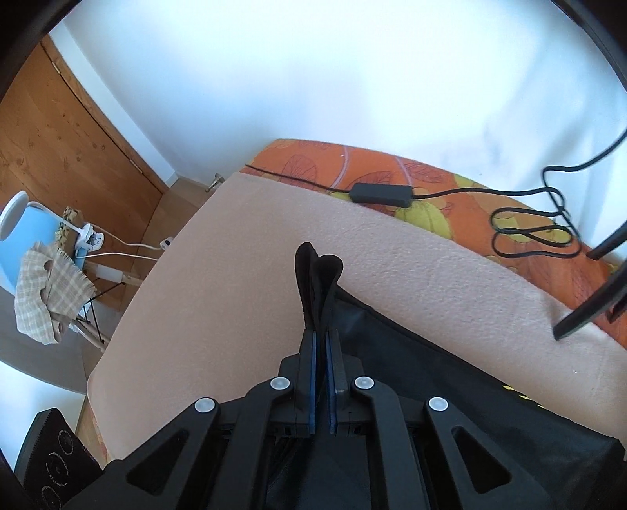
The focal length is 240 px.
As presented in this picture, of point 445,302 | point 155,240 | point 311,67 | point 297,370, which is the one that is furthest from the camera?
point 155,240

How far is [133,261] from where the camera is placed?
3.435 ft

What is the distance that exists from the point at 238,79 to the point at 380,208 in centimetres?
32.3

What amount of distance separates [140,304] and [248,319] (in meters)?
0.221

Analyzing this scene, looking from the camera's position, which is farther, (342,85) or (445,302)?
(342,85)

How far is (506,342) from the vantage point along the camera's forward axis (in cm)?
13.9

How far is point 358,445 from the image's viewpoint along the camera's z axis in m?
0.138

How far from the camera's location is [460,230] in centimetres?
19.7

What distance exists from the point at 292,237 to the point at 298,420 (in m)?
0.207

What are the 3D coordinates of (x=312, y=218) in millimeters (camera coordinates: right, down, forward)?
(-3, -58, 258)

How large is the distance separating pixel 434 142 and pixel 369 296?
187mm

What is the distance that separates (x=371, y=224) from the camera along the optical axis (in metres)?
0.229

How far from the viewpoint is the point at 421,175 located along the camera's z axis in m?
0.244

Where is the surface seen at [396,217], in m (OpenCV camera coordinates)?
(0.080, -0.053, 0.226)

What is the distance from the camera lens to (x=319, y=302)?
128mm

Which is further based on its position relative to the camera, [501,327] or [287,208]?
[287,208]

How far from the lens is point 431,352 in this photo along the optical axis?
15.4 centimetres

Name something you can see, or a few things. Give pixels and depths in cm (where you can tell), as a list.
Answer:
- pants (451,377): 14.0 cm
- black power adapter (382,193): 22.7 cm
- checked cloth (47,283)
- orange patterned sheet (431,184): 23.2 cm
